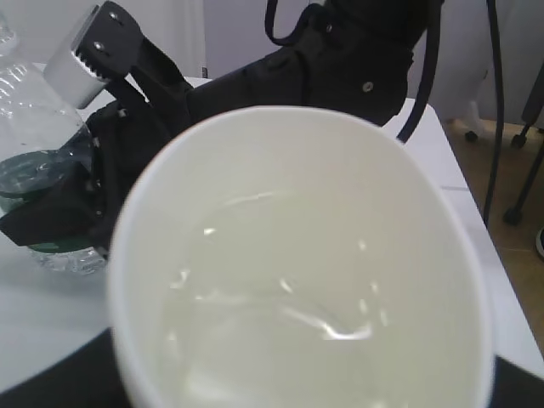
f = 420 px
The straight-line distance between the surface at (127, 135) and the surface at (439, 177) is 11.8 inches.
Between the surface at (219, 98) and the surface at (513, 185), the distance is 50.1 inches.
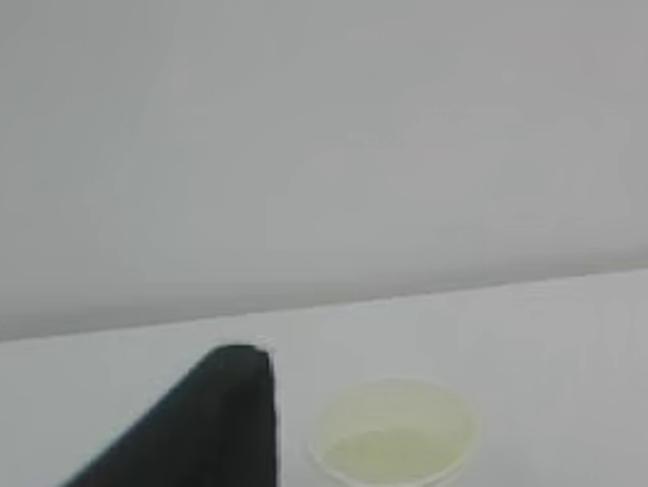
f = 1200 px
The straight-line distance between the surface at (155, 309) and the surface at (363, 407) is 10.2 inches.
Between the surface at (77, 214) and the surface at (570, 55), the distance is 12.2 inches.
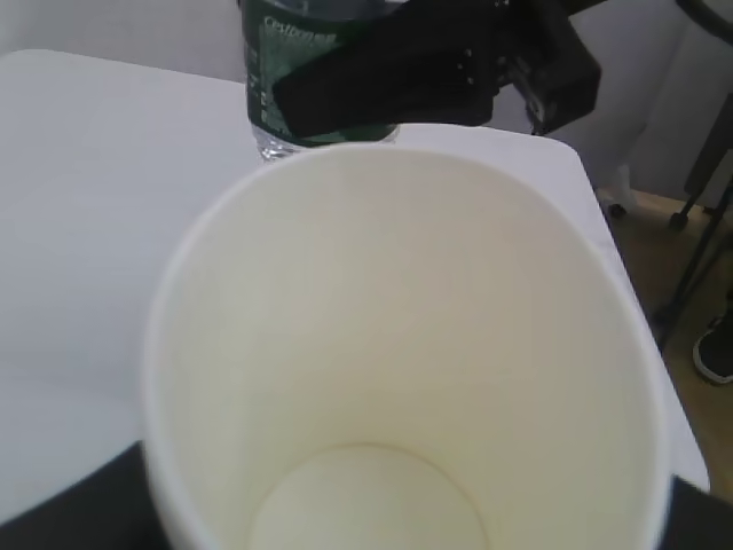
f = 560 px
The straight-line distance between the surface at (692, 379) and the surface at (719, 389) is 2.6 inches.
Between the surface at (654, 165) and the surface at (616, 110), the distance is 11.2 inches.
